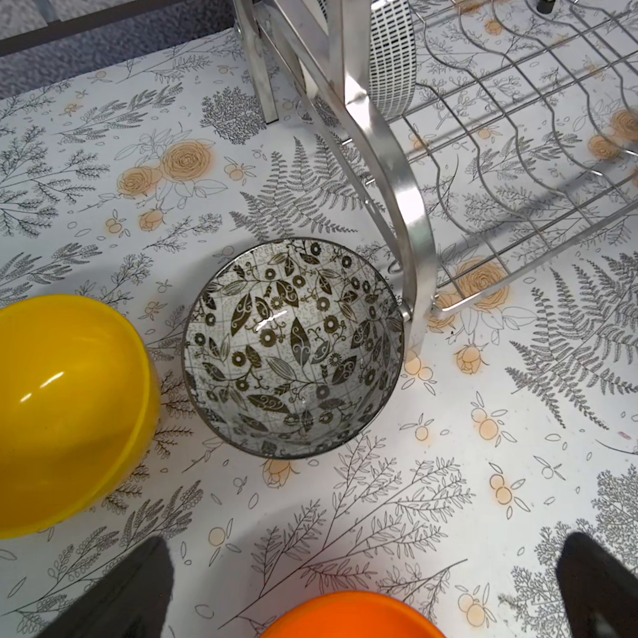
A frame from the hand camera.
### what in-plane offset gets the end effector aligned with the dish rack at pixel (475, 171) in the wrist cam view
Right: 4 in, up: 2 in

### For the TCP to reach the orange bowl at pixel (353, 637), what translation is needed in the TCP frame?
Left: 0 in, down: 5 in, forward: 2 in

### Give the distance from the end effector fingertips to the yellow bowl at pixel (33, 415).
9 in

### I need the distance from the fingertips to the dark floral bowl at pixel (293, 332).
7 in

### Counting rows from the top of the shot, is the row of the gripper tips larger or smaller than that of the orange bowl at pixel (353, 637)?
Smaller

